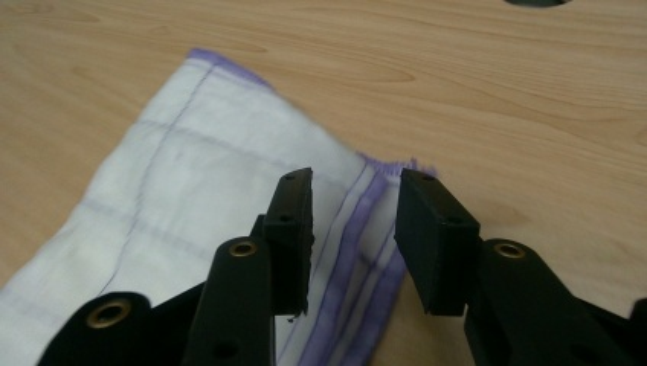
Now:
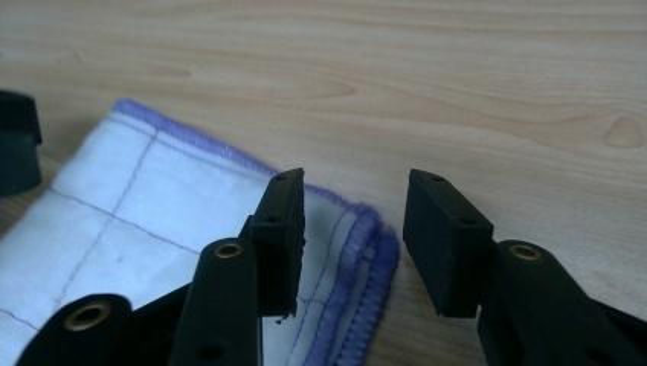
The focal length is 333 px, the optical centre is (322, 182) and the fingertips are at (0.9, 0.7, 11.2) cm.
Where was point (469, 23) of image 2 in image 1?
[522, 32]
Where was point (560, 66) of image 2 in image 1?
[602, 75]
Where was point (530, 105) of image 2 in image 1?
[571, 105]
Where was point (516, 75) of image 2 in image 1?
[561, 79]
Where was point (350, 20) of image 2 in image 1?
[413, 20]
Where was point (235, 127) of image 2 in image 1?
[305, 97]
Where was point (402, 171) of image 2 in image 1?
[453, 147]
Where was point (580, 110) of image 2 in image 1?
[617, 113]
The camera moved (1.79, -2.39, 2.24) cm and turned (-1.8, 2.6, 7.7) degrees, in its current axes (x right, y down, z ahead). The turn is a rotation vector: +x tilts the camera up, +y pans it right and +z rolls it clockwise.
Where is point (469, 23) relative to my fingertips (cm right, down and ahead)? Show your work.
Match in image 1: (522, 32)
Lens distortion: small
Corrected for the turn = (522, 32) rotated by (1.8, -2.6, -7.7) degrees = (483, -1)
Disparity in y = -1 - 23 = -24 px
Pixels from centre = -1 - 182 = -183 px
Depth = (focal length * move down - pixels from centre * move ahead) / disparity = (333 * (-2.39) - (-183) * 2.24) / (-24) = (-795.87 - (-409.92)) / (-24) = -385.95 / (-24) = 16.1 cm
Right of the camera = (x - centre x) * depth / focal length = (469 - 322) * 16.1 / 333 = 7.1 cm
Down from the camera = (y - centre y) * depth / focal length = (23 - 182) * 16.1 / 333 = -7.7 cm
From the fingertips = (right, down, depth) - fingertips = (7.1, -7.7, 16.1) - (0.9, 0.7, 11.2) = (6.2, -8.4, 4.9) cm
Between the fingers? no
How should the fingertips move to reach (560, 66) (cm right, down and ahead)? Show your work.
Match in image 1: (602, 75)
Lens distortion: small
Corrected for the turn = (602, 75) rotated by (1.8, -2.6, -7.7) degrees = (563, 32)
Disparity in y = 32 - 66 = -34 px
Pixels from centre = 32 - 182 = -150 px
Depth = (focal length * move down - pixels from centre * move ahead) / disparity = (333 * (-2.39) - (-150) * 2.24) / (-34) = (-795.87 - (-336)) / (-34) = -459.87 / (-34) = 13.5 cm
Right of the camera ~ 9.8 cm
Down from the camera ~ -4.8 cm
From the fingertips = (right, down, depth) - fingertips = (9.8, -4.8, 13.5) - (0.9, 0.7, 11.2) = (8.9, -5.5, 2.3) cm
Between the fingers? no
